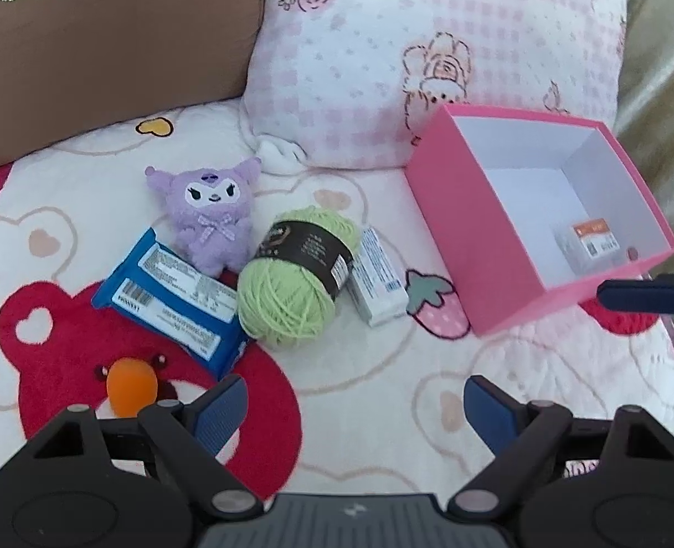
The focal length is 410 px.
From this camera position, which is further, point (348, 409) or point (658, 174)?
point (658, 174)

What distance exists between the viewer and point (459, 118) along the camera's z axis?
0.39 m

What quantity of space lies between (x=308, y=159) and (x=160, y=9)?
215 millimetres

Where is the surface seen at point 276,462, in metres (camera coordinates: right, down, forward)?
(-0.047, 0.143, 0.291)

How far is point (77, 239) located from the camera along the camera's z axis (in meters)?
0.32

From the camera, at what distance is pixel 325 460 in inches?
11.79

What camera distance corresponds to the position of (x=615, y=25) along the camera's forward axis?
0.47 metres

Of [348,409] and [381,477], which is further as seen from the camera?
[348,409]

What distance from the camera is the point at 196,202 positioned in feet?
1.09

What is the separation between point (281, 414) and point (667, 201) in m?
0.84

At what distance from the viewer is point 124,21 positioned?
0.940ft

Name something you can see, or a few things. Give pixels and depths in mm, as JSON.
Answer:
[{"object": "yarn", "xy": [296, 275], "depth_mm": 291}]

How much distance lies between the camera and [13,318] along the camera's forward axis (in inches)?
10.90

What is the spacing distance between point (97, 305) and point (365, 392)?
22.9 centimetres

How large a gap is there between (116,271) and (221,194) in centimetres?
11.1

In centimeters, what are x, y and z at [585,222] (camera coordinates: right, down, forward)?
(31.5, -6.8, 45.8)

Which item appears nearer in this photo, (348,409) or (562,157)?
(348,409)

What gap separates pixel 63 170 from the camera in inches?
13.49
